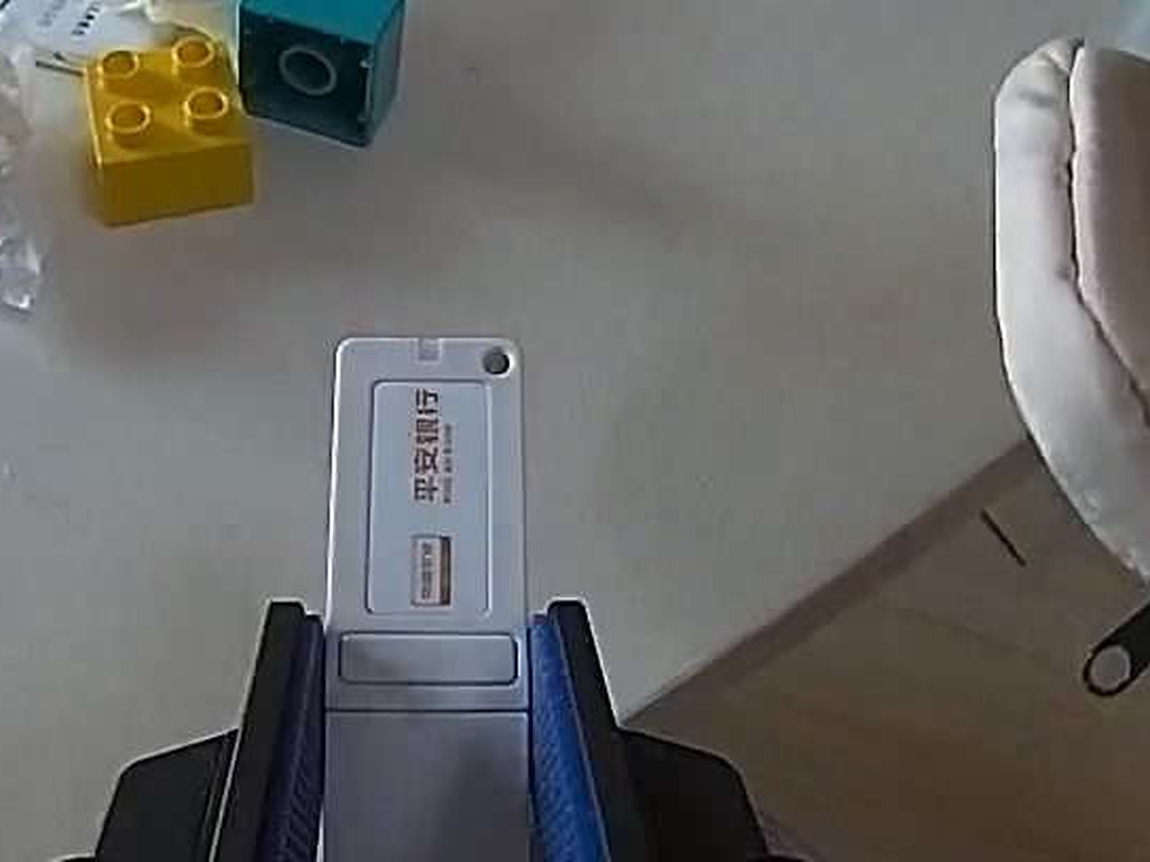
Input: If the image were mirrored left to right before planning, on which side, right or left, would the yellow block at <168, 117> appear?
Output: right
Input: Is the yellow block at <168, 117> lost if only the right half of the frame is kept?
Output: yes
